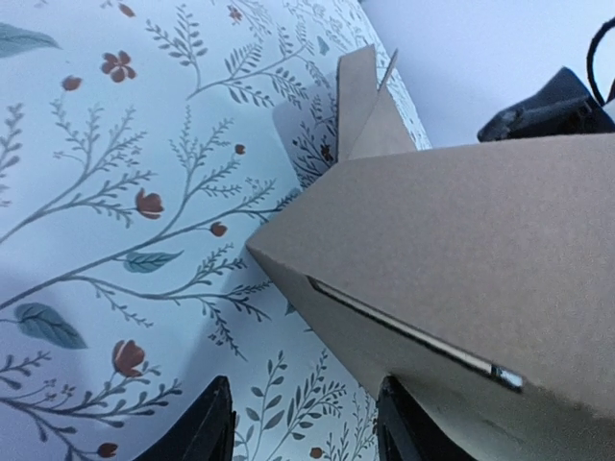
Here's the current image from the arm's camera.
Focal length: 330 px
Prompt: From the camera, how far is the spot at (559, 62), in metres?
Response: 0.400 metres.

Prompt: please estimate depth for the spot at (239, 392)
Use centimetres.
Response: 11.3 centimetres.

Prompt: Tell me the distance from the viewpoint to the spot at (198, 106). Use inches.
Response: 5.4 inches.

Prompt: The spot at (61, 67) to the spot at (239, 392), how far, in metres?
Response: 0.140 metres.

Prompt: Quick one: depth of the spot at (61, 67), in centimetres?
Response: 8.7 centimetres.

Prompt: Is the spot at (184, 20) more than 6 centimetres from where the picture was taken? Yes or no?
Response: Yes.

